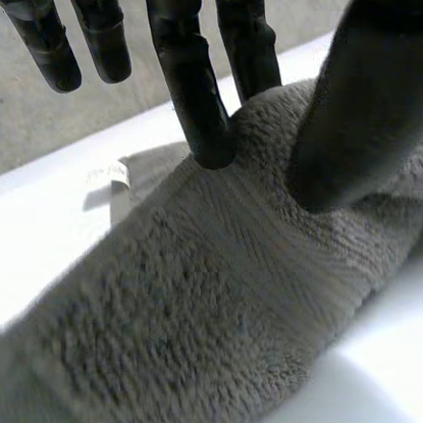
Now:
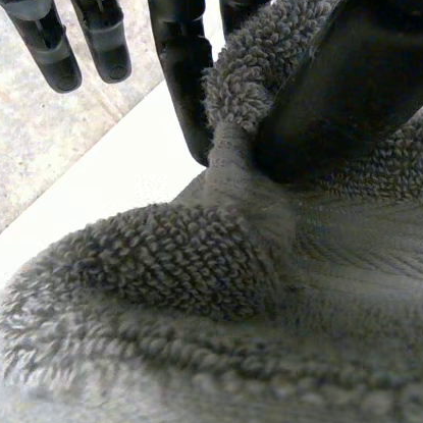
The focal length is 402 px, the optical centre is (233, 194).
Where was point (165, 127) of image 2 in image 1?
[174, 125]
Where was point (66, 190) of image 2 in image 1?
[79, 150]
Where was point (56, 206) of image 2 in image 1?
[65, 159]
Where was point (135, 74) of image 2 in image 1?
hidden
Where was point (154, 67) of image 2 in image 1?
hidden
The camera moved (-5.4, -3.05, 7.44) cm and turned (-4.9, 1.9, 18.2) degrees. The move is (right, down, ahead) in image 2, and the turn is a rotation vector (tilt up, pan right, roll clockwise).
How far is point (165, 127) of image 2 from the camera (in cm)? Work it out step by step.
Same point in image 1: (174, 125)
Lens distortion: small
Corrected for the turn = (174, 125) rotated by (4.9, -1.9, -18.2) degrees = (135, 114)
Disparity in x = 135 - 165 = -30 px
Pixels from centre = 135 - 233 = -98 px
Depth = (focal length * move right - pixels from centre * move ahead) / disparity = (402 * (-5.4) - (-98) * 7.44) / (-30) = (-2170.8 - (-729.12)) / (-30) = -1441.68 / (-30) = 48.1 cm
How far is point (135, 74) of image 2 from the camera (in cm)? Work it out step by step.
Same point in image 1: hidden, so can't triangulate
Depth by eye: about 64.1 cm
